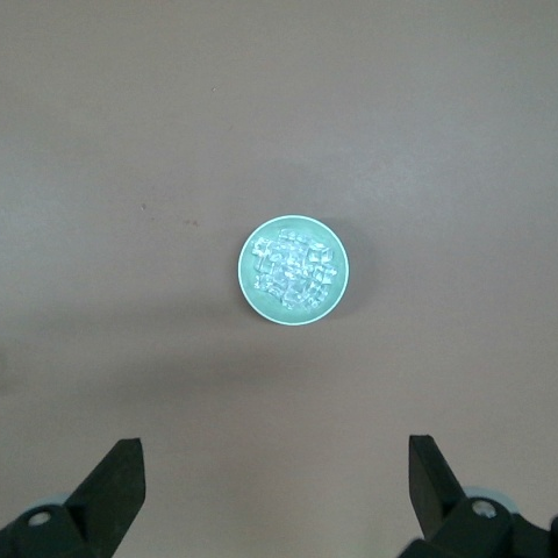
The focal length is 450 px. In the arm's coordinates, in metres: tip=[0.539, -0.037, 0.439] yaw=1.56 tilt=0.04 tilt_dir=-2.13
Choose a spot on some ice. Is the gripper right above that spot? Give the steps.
Ice: at (292, 270)
Where the gripper would land: (304, 296)
Gap right in the image ≈ -0.015 m
Gap up in the image ≈ 0.033 m
Image right, in the arm's axes = (cos(yaw), sin(yaw)) = (cos(1.56), sin(1.56)) = (0.011, 1.000)
Image up, in the arm's axes = (-sin(yaw), cos(yaw)) = (-1.000, 0.011)
Move = gap right × image right + gap up × image up = -0.015 × (0.011, 1.000) + 0.033 × (-1.000, 0.011) = (-0.033, -0.015) m
New position = tip + move = (0.539, -0.037) + (-0.033, -0.015) = (0.506, -0.052) m
Length of the move = √((-0.033)² + (-0.015)²) = 0.036 m
Lined up (within 0.02 m)? 0.036 ≥ 0.02, so no
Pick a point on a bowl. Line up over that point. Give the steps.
Bowl: at (248, 262)
Where the gripper would land: (304, 296)
Gap right in the image ≈ -0.070 m
Gap up in the image ≈ 0.044 m
Image right, in the arm's axes = (cos(yaw), sin(yaw)) = (cos(1.56), sin(1.56)) = (0.011, 1.000)
Image up, in the arm's axes = (-sin(yaw), cos(yaw)) = (-1.000, 0.011)
Move = gap right × image right + gap up × image up = -0.070 × (0.011, 1.000) + 0.044 × (-1.000, 0.011) = (-0.045, -0.070) m
New position = tip + move = (0.539, -0.037) + (-0.045, -0.070) = (0.494, -0.107) m
Length of the move = √((-0.045)² + (-0.070)²) = 0.083 m
Lined up before moving (within 0.02 m)? 0.083 ≥ 0.02, so no
